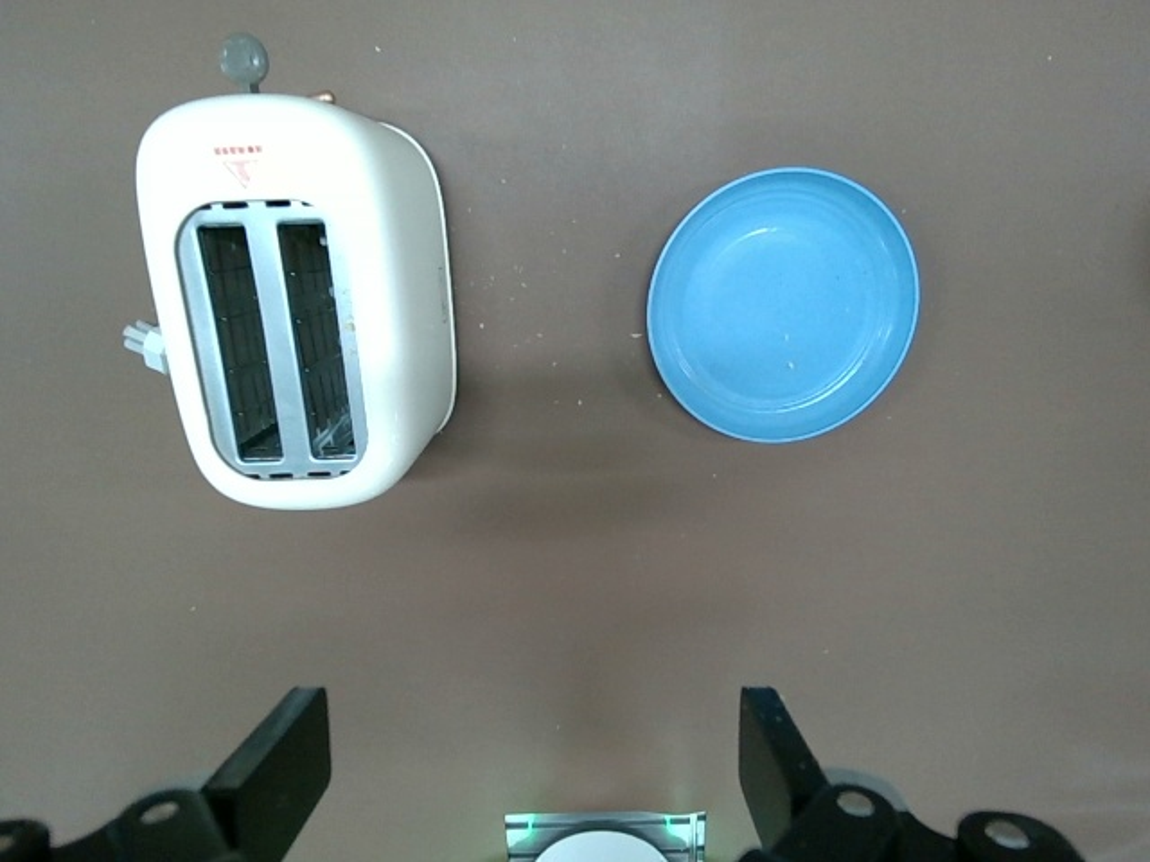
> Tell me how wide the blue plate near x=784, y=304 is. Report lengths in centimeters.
roughly 19.8 centimeters
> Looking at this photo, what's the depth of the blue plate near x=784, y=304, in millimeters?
roughly 523 millimeters
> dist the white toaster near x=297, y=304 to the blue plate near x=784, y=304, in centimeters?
roughly 34.1 centimeters
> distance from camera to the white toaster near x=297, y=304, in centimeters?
roughly 37.9 centimeters
